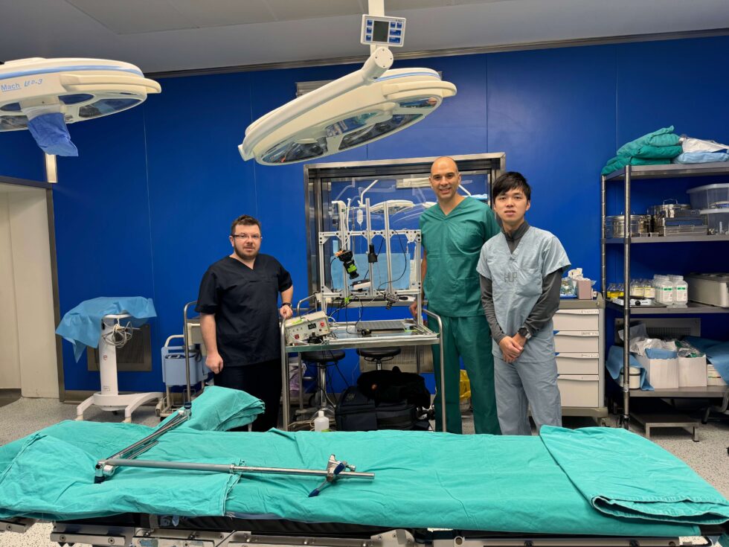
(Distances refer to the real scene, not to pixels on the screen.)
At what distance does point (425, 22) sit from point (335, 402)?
2.98 metres

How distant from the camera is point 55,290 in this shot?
14.8 feet

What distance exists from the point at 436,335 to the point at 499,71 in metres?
2.33

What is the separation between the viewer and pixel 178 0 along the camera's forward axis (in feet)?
9.82

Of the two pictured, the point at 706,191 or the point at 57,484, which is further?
the point at 706,191

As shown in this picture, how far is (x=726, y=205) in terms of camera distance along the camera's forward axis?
3.42 metres

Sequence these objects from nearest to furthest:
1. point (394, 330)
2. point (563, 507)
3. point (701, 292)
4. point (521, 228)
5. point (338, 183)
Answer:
1. point (563, 507)
2. point (521, 228)
3. point (394, 330)
4. point (701, 292)
5. point (338, 183)

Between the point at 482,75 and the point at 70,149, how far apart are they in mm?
3299

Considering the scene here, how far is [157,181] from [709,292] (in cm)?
438

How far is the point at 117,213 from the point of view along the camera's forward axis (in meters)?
4.37

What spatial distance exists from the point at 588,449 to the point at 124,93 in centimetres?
176

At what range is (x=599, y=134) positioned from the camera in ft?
12.7

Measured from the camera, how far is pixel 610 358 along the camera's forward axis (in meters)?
3.79

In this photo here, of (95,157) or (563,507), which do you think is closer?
(563,507)

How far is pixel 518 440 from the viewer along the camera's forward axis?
173 centimetres

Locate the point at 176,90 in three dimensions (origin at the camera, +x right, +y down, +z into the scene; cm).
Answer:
(-159, -155, 421)

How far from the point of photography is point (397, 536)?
137 cm

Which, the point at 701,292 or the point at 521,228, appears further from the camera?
the point at 701,292

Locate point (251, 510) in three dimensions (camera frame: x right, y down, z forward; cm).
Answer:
(-31, 64, 135)

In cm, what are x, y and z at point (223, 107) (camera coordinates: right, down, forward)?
(-118, -139, 418)

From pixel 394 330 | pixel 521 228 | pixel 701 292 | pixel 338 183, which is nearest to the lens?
pixel 521 228

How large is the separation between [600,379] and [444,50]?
2740mm

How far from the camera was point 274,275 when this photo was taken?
10.3 ft
